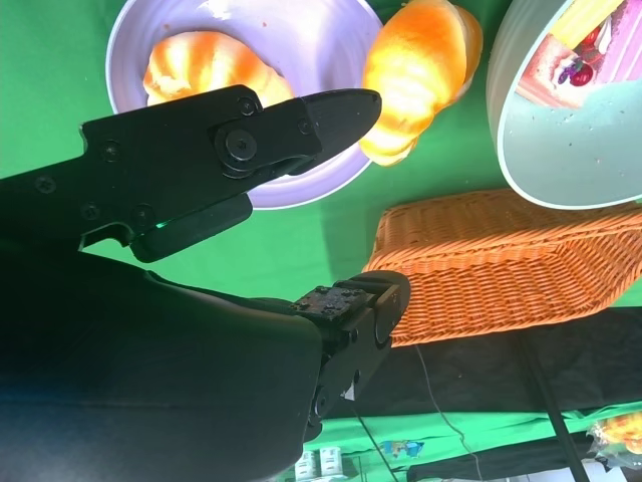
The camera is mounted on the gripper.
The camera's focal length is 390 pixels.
Operator: How far into the scene is the bowl at (561, 140), counting from the camera?
Robot: 30.7 centimetres
Operator: How far into the scene is the point at (552, 151), counting from the camera?
Robot: 30.4 centimetres
Operator: How far into the scene is the point at (269, 122), counting from the camera?
Robot: 8.6 centimetres
Operator: How far into the scene is the point at (595, 290), counting from the camera?
Robot: 43.9 centimetres
